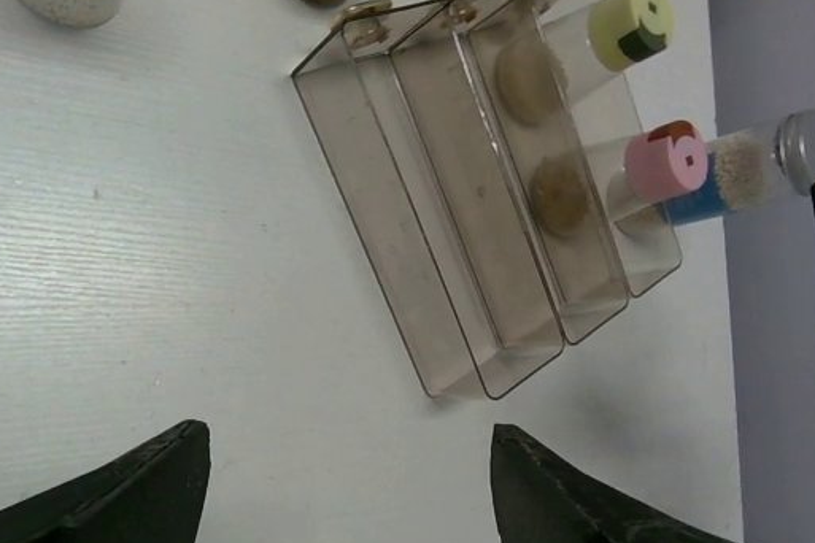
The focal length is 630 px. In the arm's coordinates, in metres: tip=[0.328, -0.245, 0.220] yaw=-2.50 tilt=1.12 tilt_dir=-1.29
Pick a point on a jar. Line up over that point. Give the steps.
Jar: at (97, 7)
Going straight down, the gripper lands at: (126, 435)
Offset right in the image ≈ -0.030 m
Offset up in the image ≈ 0.204 m
Image right, in the arm's axes = (cos(yaw), sin(yaw)) = (cos(-2.50), sin(-2.50)) = (-0.801, -0.598)
Image up, in the arm's axes = (-sin(yaw), cos(yaw)) = (0.598, -0.801)
Move = offset right * image right + offset up * image up = -0.030 * (-0.801, -0.598) + 0.204 * (0.598, -0.801) = (0.146, -0.145) m
New position = tip + move = (0.328, -0.245) + (0.146, -0.145) = (0.474, -0.390) m
Distance to move = sqrt(0.146^2 + (-0.145)^2) = 0.206 m
Lined up to begin with (within 0.02 m)? 0.206 >= 0.02, so no
